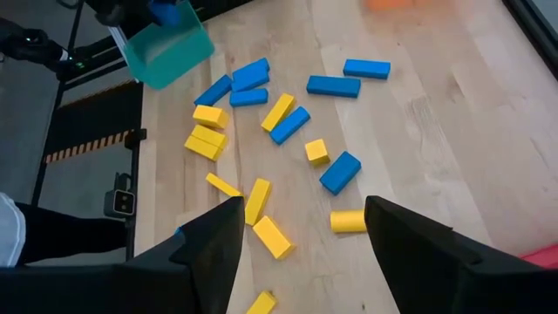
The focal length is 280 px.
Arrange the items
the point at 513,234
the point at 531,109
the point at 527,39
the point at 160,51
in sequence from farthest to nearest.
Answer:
1. the point at 160,51
2. the point at 527,39
3. the point at 531,109
4. the point at 513,234

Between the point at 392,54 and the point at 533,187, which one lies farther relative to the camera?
the point at 392,54

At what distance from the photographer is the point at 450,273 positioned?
0.061m

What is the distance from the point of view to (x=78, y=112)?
7.084 ft

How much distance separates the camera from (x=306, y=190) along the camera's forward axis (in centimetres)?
45.4

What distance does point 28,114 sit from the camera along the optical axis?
2.369m

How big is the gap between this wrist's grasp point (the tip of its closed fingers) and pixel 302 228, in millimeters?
338

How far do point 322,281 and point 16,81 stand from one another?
3.494 metres

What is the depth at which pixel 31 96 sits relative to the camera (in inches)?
96.35

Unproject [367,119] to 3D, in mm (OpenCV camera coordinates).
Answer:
(144, -64, 462)

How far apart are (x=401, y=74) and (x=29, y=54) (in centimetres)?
85.3

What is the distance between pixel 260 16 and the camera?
0.630 m

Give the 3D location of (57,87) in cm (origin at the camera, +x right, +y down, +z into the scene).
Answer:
(-188.4, -60.3, 236.9)

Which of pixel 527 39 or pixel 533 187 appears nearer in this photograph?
pixel 533 187

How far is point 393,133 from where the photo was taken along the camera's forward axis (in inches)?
17.34

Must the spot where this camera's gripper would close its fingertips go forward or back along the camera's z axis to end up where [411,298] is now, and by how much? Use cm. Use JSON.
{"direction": "back", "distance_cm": 3.3}

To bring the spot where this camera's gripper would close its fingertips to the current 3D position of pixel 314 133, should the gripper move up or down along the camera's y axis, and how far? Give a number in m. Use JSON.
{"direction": "up", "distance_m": 0.063}

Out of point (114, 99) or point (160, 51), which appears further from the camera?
point (114, 99)

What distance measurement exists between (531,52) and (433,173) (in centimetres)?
23.6

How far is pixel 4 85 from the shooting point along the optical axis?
2.664 m

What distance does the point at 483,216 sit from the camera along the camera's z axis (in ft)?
1.194

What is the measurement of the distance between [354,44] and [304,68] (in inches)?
3.99

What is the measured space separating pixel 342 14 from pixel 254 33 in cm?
19.0

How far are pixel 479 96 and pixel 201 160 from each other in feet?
1.559

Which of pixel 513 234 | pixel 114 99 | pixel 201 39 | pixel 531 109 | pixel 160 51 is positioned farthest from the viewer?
pixel 114 99

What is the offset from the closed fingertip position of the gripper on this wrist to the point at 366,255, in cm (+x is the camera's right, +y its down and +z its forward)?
(11.1, 11.6, 28.4)

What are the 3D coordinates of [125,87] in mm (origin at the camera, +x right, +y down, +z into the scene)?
(-1143, -528, 2082)
